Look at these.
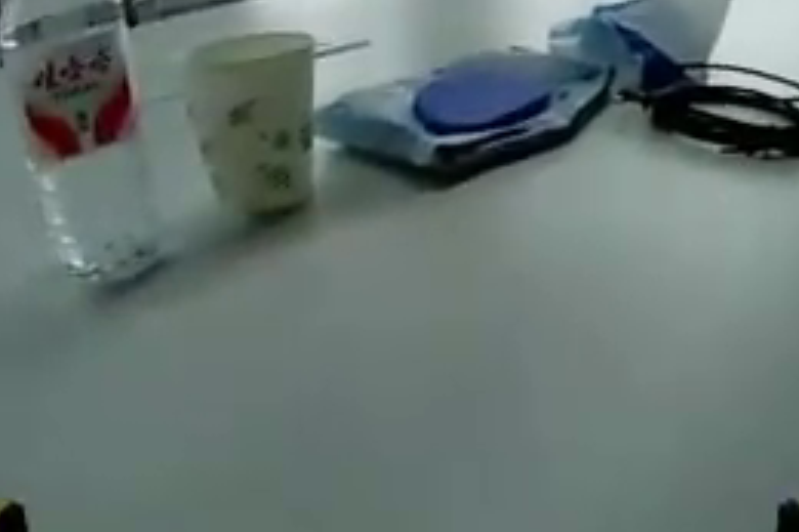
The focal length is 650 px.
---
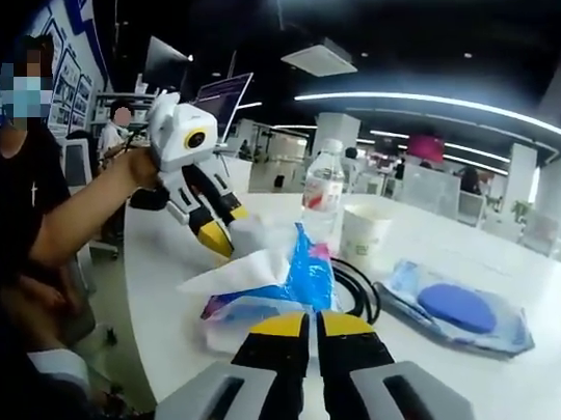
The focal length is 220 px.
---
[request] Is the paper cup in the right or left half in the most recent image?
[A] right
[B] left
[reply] [A] right
